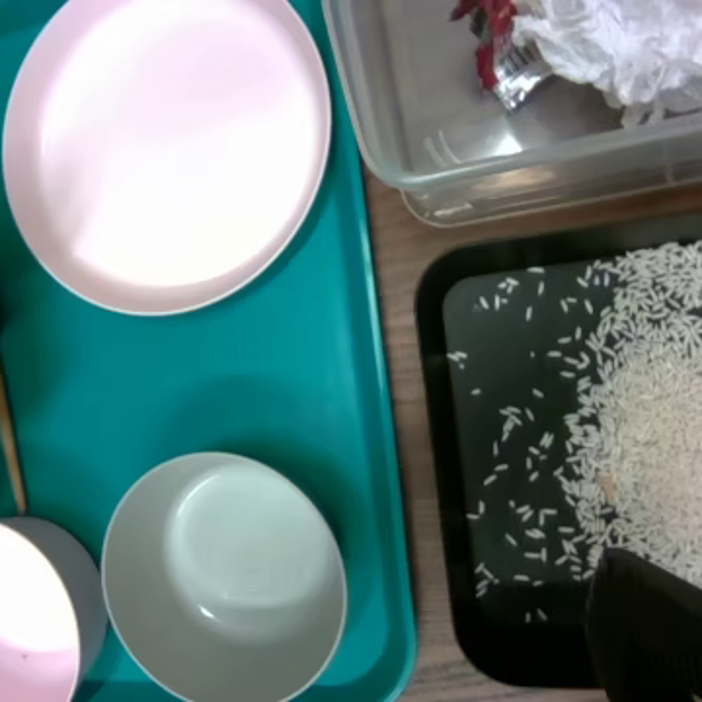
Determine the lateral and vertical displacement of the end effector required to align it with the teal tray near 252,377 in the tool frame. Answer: left 18 mm / down 82 mm
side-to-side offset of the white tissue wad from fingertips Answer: right 139 mm
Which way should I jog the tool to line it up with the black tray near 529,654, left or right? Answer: right
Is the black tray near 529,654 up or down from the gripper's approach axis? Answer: down
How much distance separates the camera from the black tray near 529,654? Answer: 296 mm
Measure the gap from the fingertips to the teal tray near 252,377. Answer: 242 mm
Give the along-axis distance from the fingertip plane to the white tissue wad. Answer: 187 mm
